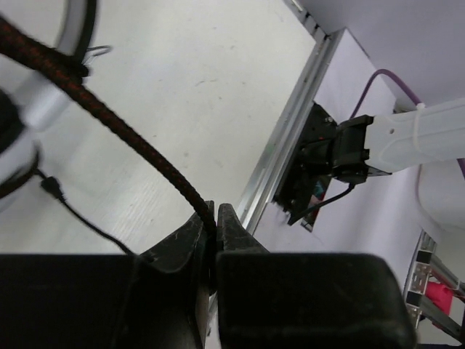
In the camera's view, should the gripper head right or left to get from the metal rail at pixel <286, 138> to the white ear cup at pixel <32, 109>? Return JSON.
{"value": "left"}

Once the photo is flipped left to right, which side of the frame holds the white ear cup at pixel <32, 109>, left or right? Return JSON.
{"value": "right"}

